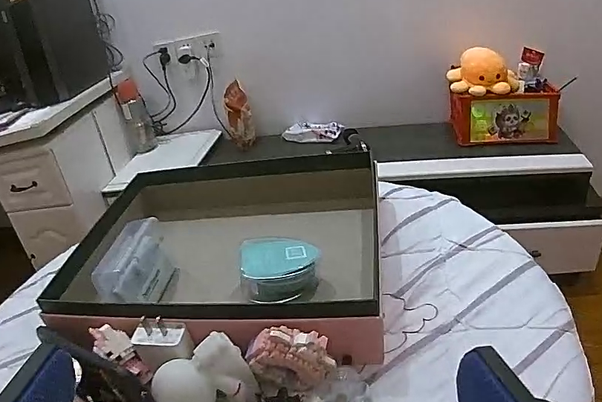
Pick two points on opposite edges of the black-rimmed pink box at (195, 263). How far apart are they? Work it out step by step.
True size ~ 29.6 cm
Endpoints: (60, 269), (378, 257)
Size in pixels = sqrt((378 - 60)**2 + (269 - 257)**2) = 318 px
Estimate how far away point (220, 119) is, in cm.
159.7
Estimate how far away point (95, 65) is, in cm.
142.9
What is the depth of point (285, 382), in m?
0.300
